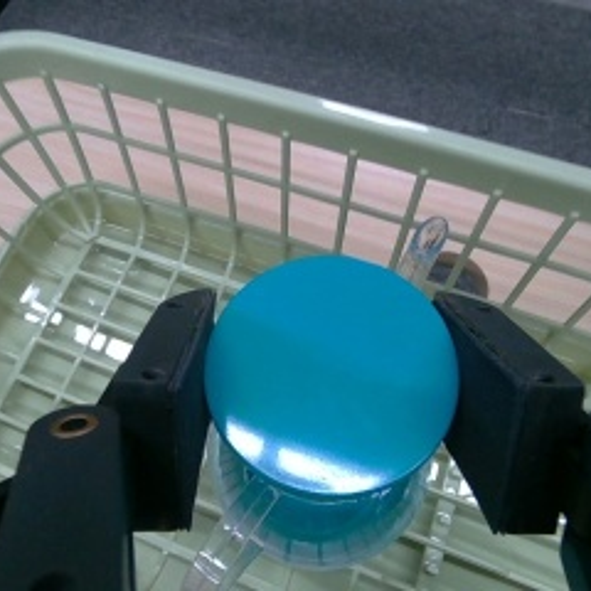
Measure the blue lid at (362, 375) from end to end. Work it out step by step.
Actual size ≈ 3.8 cm
Endpoints: (208, 375), (456, 375)
Size in the image = 456 - 208 = 248 px
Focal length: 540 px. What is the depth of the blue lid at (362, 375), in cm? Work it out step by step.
Distance = focal length * actual size / size in the image = 540 * 3.8 / 248 = 8.3 cm
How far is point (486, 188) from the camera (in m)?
0.210
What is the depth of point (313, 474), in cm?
7.3
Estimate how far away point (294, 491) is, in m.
0.073
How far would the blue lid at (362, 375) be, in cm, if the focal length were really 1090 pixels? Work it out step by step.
Distance = focal length * actual size / size in the image = 1090 * 3.8 / 248 = 16.7 cm
